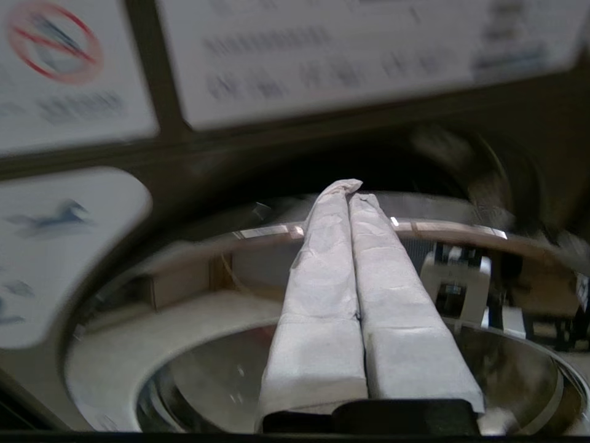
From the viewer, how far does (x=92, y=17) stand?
0.651 feet

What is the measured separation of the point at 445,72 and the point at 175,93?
0.630 ft

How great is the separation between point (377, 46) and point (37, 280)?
0.929 feet

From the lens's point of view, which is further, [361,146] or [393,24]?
[361,146]

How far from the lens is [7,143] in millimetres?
223

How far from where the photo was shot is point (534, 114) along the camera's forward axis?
1.172 ft

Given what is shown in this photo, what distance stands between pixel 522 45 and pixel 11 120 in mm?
345

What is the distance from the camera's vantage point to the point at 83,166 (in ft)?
0.805

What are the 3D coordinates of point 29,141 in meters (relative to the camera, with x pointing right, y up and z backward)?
(-0.145, 0.044, -0.226)

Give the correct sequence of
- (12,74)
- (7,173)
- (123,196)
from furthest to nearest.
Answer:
(123,196)
(7,173)
(12,74)

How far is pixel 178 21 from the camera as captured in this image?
0.692 ft

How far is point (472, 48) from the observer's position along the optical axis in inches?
11.40

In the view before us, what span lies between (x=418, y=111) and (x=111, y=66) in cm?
21.2

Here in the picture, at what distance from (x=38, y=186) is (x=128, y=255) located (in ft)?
0.258

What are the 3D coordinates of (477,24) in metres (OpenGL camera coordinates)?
(0.128, 0.138, -0.280)

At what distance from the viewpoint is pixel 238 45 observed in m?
0.228

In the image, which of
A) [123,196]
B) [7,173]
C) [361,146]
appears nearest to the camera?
[7,173]

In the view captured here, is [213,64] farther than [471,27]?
No

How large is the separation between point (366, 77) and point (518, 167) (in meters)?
0.219

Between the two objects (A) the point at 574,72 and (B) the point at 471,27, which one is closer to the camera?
(B) the point at 471,27

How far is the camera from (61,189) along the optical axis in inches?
9.87

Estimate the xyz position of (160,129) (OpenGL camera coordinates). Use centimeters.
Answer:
(-8.1, 5.5, -24.5)

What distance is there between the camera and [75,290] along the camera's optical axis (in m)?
0.307
